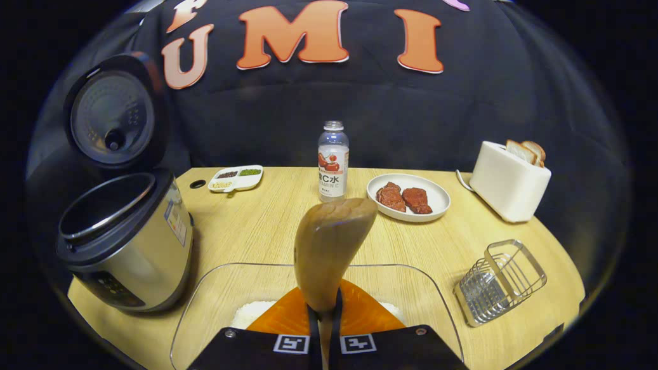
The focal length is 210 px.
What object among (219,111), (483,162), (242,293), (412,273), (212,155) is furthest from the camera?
(212,155)

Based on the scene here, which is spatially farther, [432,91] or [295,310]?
[432,91]

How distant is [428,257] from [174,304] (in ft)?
1.320

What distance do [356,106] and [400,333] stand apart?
0.636 metres

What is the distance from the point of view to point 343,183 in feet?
1.397

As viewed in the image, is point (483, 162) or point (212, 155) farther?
point (212, 155)

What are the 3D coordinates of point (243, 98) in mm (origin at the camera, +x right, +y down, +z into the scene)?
(-283, -335, 586)

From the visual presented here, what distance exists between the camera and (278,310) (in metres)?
0.090

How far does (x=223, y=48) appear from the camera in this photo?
18.62 inches

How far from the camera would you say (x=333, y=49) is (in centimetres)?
48.9

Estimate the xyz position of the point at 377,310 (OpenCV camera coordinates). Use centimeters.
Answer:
(2.8, 7.8, 9.1)

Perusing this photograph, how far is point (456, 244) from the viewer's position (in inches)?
11.99

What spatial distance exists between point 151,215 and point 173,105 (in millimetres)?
740

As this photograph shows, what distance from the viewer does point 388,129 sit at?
62.2 cm

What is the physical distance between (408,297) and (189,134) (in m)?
0.904

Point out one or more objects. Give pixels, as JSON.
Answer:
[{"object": "rice", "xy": [252, 313]}, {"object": "wooden spoon", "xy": [331, 247]}]

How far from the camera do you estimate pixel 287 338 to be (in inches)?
2.39

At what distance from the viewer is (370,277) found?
259 mm
